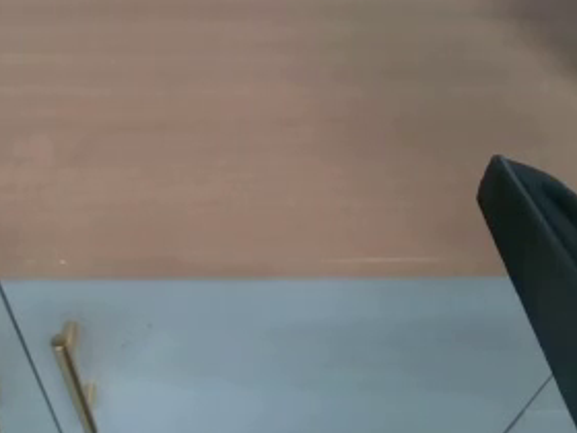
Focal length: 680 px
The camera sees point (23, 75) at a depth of 0.45 m.
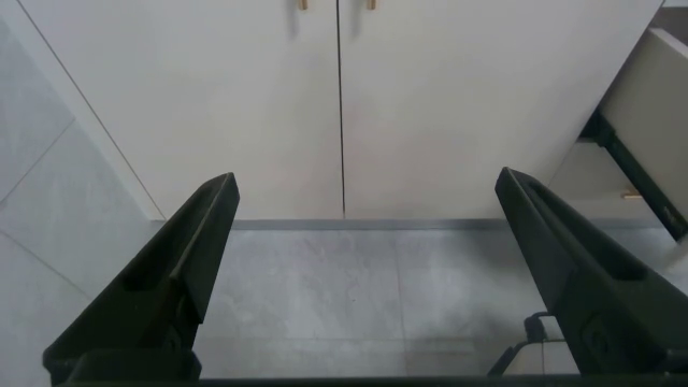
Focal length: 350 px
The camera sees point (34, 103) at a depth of 0.47 m.
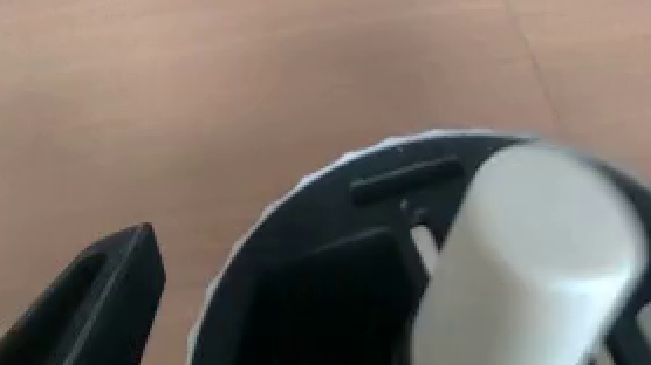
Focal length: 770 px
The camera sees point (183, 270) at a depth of 0.38 m.
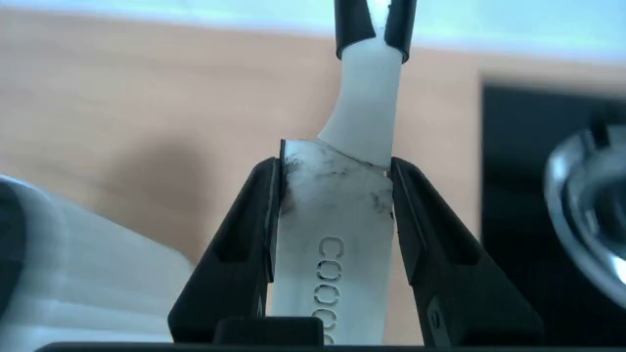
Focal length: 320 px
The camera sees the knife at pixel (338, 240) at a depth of 0.12 m.
